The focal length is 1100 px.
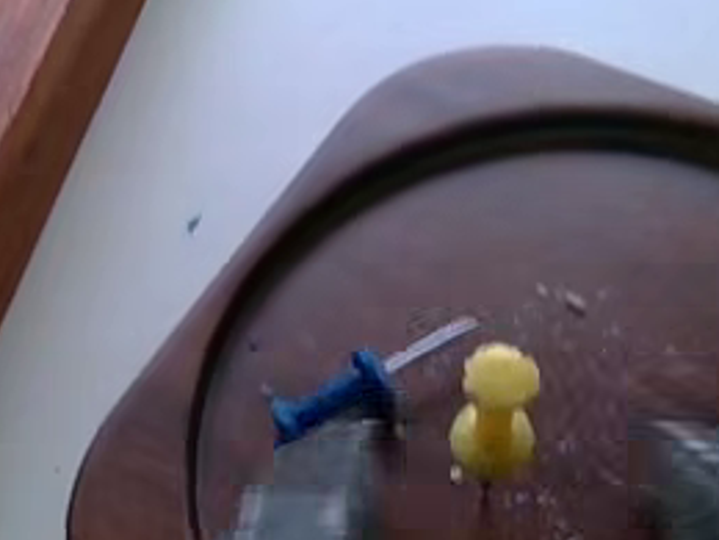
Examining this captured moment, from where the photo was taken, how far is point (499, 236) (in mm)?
118

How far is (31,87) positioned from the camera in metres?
0.14

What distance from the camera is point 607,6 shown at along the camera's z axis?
158 mm

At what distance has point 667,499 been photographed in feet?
0.32

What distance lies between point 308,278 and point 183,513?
30mm

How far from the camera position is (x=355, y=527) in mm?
79

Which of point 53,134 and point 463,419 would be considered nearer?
point 463,419

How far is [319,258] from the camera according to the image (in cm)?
12.3

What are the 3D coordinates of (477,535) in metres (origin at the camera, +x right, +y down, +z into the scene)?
(0.011, 0.025, 0.099)

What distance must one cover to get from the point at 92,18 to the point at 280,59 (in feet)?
0.09

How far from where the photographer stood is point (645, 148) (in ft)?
0.41

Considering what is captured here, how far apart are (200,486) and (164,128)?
6.2cm

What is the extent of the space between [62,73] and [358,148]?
0.157 feet

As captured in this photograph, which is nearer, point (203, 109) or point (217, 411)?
point (217, 411)

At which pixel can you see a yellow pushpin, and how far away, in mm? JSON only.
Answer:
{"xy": [490, 402], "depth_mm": 98}

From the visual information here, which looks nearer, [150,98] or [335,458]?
[335,458]

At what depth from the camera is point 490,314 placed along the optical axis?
0.371ft

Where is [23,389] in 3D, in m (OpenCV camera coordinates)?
(-0.041, 0.015, 0.133)

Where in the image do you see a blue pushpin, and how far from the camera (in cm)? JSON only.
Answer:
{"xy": [344, 397], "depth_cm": 10.6}
